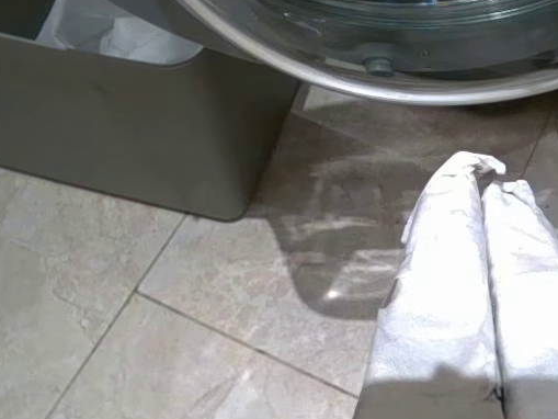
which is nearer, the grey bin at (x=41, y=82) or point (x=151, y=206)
grey bin at (x=41, y=82)
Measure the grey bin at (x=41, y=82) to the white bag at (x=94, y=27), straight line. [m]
0.115
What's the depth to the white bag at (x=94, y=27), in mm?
775
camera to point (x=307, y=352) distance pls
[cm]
78.7
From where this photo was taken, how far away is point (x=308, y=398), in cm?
76.4
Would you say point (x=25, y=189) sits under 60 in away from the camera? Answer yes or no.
Yes.
